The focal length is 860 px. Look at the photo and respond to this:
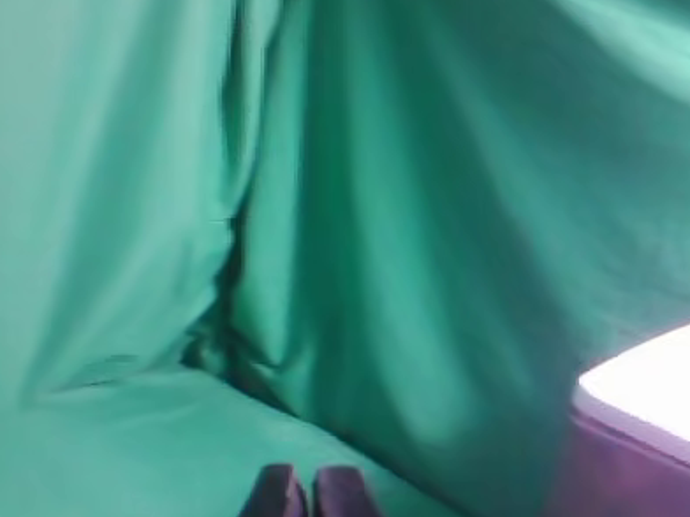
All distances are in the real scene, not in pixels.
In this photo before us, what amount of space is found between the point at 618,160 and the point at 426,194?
20.5 centimetres

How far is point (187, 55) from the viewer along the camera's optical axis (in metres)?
0.935

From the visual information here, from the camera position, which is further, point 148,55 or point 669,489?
point 148,55

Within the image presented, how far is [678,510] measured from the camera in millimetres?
500

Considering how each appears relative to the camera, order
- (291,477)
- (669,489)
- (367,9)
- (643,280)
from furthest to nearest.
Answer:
(367,9), (643,280), (669,489), (291,477)

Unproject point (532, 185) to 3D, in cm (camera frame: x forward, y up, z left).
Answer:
(79.4, 6.6, -17.0)

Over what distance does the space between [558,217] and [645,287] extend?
0.097 metres

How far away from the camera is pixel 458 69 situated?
0.836m

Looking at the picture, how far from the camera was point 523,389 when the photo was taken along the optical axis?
0.828 m

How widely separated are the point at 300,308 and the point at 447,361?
21.8 cm

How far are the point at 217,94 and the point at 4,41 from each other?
250mm

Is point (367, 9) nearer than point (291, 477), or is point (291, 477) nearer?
point (291, 477)

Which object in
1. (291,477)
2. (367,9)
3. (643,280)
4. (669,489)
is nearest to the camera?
(291,477)

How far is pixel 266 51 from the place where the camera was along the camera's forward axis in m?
0.990

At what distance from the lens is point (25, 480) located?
2.792 feet

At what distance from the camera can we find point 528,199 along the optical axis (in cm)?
79.6

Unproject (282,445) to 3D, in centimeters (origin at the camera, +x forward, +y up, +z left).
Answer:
(97.4, -21.3, 7.1)

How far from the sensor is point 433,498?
916mm

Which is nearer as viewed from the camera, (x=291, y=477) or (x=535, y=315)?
(x=291, y=477)

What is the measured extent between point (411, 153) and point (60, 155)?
361 mm

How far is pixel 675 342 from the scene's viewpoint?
63.9 centimetres

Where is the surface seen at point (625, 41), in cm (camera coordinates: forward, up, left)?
(72.1, 17.8, -22.9)

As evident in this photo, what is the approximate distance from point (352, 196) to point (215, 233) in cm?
19.2
